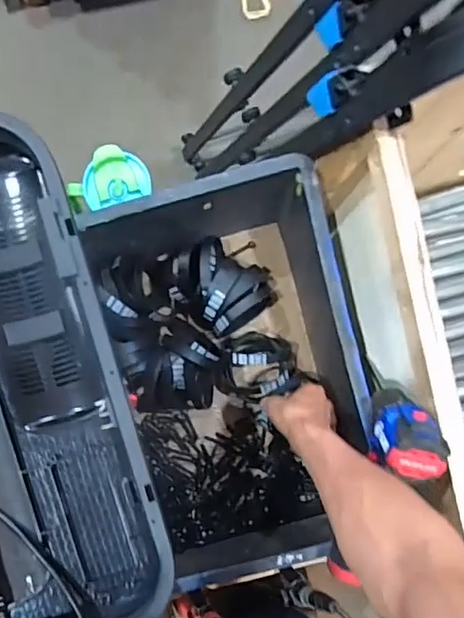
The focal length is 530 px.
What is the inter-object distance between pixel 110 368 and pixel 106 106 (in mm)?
1250

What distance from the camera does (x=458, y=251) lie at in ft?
3.320

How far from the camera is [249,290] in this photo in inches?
30.21

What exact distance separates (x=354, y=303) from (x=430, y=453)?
0.294m

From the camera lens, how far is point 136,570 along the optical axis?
17.59 inches

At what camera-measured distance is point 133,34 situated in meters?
1.482

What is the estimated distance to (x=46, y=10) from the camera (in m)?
1.566

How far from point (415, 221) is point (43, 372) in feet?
1.325

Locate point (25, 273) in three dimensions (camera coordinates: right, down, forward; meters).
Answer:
(-0.202, -0.028, 0.519)

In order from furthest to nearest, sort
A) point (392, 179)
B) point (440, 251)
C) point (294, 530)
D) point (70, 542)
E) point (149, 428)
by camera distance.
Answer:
point (440, 251), point (149, 428), point (294, 530), point (392, 179), point (70, 542)

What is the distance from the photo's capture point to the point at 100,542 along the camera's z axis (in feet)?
1.475

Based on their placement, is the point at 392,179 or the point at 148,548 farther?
the point at 392,179

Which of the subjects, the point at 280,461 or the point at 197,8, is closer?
the point at 280,461

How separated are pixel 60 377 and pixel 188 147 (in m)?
1.016

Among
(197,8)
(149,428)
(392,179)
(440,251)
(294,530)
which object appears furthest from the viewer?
(197,8)

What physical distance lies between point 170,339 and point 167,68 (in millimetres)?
963

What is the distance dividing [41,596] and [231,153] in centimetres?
85.4

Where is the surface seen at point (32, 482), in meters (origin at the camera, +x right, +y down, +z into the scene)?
(-0.186, 0.161, 0.449)

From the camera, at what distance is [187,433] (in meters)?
0.776

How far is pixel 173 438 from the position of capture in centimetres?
78.1

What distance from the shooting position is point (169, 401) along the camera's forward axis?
2.363 ft

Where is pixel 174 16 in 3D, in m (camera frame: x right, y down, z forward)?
(-0.151, -0.628, 1.434)
